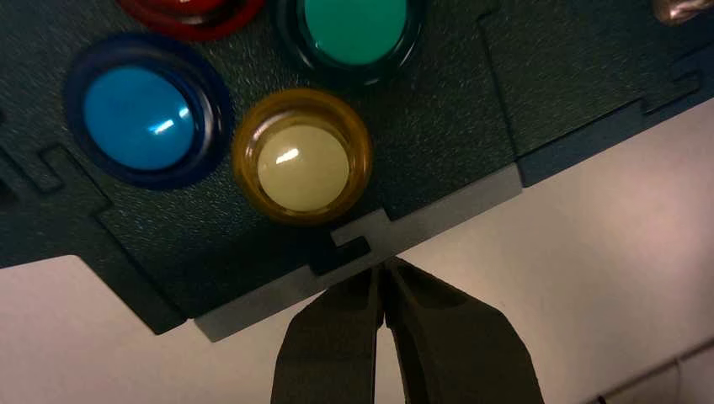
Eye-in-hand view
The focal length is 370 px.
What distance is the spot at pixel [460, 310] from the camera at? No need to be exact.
Approx. 9 centimeters.
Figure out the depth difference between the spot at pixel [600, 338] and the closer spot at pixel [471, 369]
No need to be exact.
Approx. 14 centimeters.
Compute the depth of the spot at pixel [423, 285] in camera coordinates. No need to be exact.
Approx. 11 centimeters.
